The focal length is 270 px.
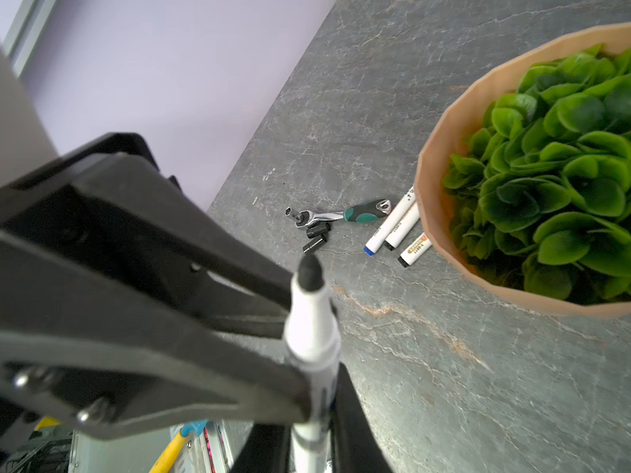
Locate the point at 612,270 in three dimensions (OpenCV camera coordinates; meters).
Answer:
(0.125, 0.013, 0.116)

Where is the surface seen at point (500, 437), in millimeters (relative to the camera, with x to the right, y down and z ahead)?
(135, 138, 204)

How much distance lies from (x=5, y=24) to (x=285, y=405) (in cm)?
66.8

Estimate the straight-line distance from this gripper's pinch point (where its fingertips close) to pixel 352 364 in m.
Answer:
0.216

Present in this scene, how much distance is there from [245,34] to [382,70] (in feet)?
1.097

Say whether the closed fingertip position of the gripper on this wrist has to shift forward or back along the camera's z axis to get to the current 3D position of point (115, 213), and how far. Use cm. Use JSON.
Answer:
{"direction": "back", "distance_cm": 2.4}

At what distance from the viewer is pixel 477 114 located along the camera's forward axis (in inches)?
7.13

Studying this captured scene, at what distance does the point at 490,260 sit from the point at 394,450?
185mm

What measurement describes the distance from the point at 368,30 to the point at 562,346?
505 millimetres

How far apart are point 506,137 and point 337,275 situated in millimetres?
228

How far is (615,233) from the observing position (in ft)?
0.367

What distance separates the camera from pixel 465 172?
0.580 ft

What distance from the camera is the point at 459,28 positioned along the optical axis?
0.341m

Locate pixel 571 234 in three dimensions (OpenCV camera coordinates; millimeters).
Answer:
(119, -1, 127)

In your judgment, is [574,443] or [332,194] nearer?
[574,443]

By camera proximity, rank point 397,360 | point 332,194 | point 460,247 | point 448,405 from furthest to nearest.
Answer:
point 332,194, point 397,360, point 448,405, point 460,247

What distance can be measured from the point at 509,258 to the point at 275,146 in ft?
1.543

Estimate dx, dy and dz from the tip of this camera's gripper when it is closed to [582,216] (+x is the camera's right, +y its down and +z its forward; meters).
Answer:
(0.120, -0.056, 0.023)

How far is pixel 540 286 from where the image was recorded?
141mm

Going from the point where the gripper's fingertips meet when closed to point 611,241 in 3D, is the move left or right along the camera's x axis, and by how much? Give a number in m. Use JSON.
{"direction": "right", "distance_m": 0.129}

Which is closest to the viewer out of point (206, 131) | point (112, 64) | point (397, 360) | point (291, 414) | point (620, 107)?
point (291, 414)

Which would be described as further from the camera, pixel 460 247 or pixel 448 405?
pixel 448 405

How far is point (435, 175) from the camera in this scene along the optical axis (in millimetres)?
187

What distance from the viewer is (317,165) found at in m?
0.437

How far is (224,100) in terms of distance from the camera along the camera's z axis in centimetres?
58.8

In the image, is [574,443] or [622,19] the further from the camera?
[622,19]

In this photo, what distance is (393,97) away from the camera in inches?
14.79
